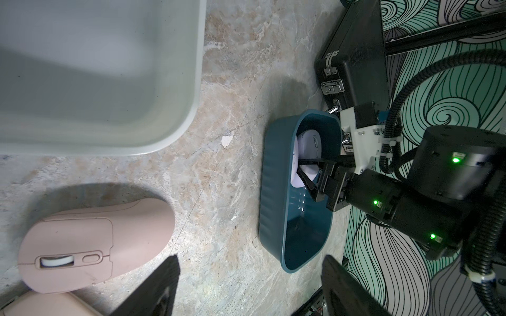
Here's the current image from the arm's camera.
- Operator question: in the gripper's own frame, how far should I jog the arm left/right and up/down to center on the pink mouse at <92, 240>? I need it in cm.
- Move 12.1 cm to the left and 2.5 cm down.
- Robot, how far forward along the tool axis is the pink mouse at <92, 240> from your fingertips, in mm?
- 34 mm forward.
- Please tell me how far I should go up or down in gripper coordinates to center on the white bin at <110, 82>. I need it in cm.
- The TCP, moving up or down in gripper coordinates to center on the white bin at <110, 82>, needs to go 7.6 cm up.
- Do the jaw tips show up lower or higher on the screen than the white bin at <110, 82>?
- In the image, the jaw tips appear lower than the white bin at <110, 82>.
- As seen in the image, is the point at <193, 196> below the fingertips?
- No.
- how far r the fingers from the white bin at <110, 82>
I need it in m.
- Distance is 0.176 m.
